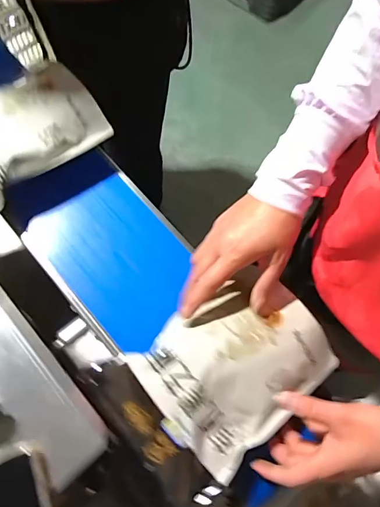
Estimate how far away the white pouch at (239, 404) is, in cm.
38.2
